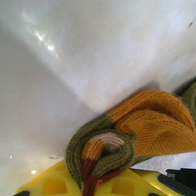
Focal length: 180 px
> Need to align with the olive sock at (147, 129): what's my horizontal and vertical correction?
A. right by 3 cm and up by 2 cm
B. left by 3 cm and up by 2 cm
C. right by 3 cm and down by 2 cm
D. left by 3 cm and down by 2 cm
A
